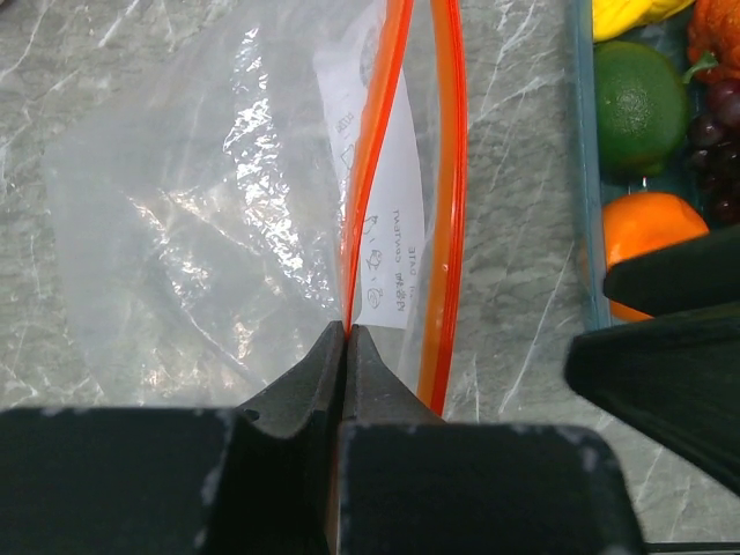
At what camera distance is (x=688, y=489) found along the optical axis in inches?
13.65

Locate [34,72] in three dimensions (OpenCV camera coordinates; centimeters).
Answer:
(-23.3, -14.5, 31.2)

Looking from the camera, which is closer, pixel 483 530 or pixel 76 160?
pixel 483 530

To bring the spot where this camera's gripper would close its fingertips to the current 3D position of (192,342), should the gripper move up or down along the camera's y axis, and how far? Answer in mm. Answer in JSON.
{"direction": "down", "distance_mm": 27}

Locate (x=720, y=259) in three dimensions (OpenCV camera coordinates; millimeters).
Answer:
(113, -7, 143)

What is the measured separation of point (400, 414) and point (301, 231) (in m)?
0.26

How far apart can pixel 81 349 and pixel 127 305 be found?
0.05 meters

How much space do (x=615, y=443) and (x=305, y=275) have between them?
267 mm

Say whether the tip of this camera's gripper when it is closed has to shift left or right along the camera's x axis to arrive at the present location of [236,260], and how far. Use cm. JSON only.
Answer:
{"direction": "left", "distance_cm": 8.9}

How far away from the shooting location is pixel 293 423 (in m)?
0.07

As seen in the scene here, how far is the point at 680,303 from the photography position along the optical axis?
151mm

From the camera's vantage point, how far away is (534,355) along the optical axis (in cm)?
33.7

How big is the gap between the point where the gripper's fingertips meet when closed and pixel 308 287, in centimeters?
18.2

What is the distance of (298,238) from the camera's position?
325mm

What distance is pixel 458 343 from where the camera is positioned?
1.096 ft

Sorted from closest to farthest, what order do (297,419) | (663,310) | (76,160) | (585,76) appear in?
(297,419) → (663,310) → (585,76) → (76,160)

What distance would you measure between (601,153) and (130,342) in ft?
1.14

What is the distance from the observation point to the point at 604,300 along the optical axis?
0.846 ft

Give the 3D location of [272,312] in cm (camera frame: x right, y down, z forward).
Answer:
(-6.9, 2.3, 32.7)

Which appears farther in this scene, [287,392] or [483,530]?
[287,392]

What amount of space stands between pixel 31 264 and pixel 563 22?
42.1 cm

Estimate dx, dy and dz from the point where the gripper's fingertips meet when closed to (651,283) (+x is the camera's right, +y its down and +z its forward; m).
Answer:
(0.104, -0.017, 0.006)

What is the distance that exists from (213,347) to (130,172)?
5.40 inches

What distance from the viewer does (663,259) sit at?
153mm

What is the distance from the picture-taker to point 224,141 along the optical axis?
0.32m

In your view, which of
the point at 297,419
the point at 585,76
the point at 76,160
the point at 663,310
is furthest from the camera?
the point at 76,160

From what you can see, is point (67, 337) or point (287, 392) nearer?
point (287, 392)
